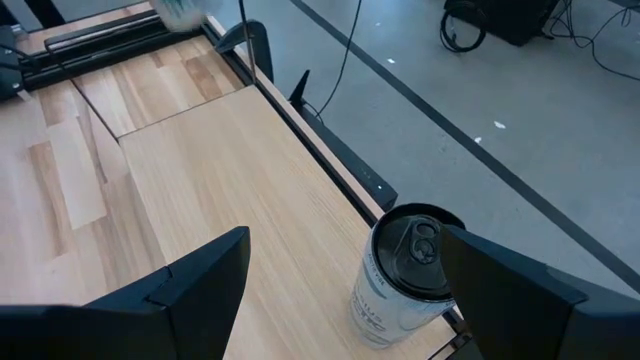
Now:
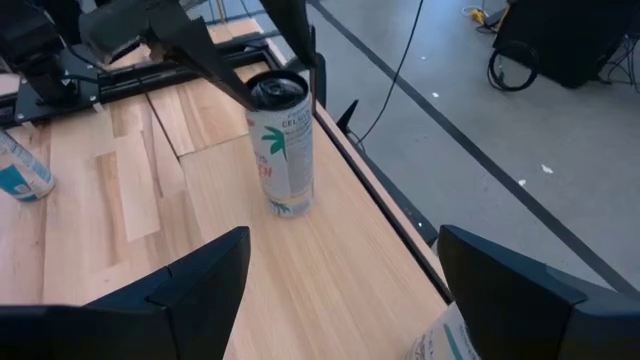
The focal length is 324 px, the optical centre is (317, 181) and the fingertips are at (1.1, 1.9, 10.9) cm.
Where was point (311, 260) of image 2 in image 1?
[258, 224]
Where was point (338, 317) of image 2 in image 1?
[287, 274]
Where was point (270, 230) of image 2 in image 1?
[216, 199]
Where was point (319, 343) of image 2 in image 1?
[270, 300]
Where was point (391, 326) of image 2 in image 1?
[337, 274]
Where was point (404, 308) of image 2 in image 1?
[349, 258]
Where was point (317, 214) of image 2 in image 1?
[263, 181]
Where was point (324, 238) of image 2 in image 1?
[270, 202]
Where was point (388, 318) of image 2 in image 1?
[334, 269]
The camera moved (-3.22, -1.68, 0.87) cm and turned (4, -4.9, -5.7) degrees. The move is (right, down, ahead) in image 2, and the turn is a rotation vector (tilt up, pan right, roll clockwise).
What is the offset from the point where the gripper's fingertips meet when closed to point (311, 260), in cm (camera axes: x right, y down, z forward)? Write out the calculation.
Same point in image 1: (258, 224)
Lens distortion: small
With the camera's turn undone = (258, 224) rotated by (-4, 4.9, 5.7) degrees = (281, 242)
Shift in x = 281 − 311 = -30 px
Pixels from centre = 281 − 317 = -36 px
Depth = (focal length × move right − pixels from centre × move ahead) ÷ shift = (324 × (-3.22) − (-36) × 0.87) ÷ (-30) = (-1043.28 − (-31.32)) ÷ (-30) = -1011.96 ÷ (-30) = 33.7 cm
Right of the camera = (x − centre x) × depth ÷ focal length = (311 − 317) × 33.7 ÷ 324 = -0.6 cm
Down from the camera = (y − centre y) × depth ÷ focal length = (260 − 181) × 33.7 ÷ 324 = 8.2 cm
From the fingertips = (right, down, depth) − fingertips = (-0.6, 8.2, 33.7) − (1.1, 1.9, 10.9) = (-1.7, 6.3, 22.8) cm
Between the fingers? no
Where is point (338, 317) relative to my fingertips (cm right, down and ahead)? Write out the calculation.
Same point in image 1: (287, 274)
Lens distortion: small
With the camera's turn undone = (287, 274) rotated by (-4, 4.9, 5.7) degrees = (304, 296)
Shift in x = 304 − 338 = -34 px
Pixels from centre = 304 − 317 = -13 px
Depth = (focal length × move right − pixels from centre × move ahead) ÷ shift = (324 × (-3.22) − (-13) × 0.87) ÷ (-34) = (-1043.28 − (-11.31)) ÷ (-34) = -1031.97 ÷ (-34) = 30.4 cm
Right of the camera = (x − centre x) × depth ÷ focal length = (338 − 317) × 30.4 ÷ 324 = 2.0 cm
Down from the camera = (y − centre y) × depth ÷ focal length = (317 − 181) × 30.4 ÷ 324 = 12.8 cm
From the fingertips = (right, down, depth) − fingertips = (2.0, 12.8, 30.4) − (1.1, 1.9, 10.9) = (0.9, 10.9, 19.5) cm
Between the fingers? no
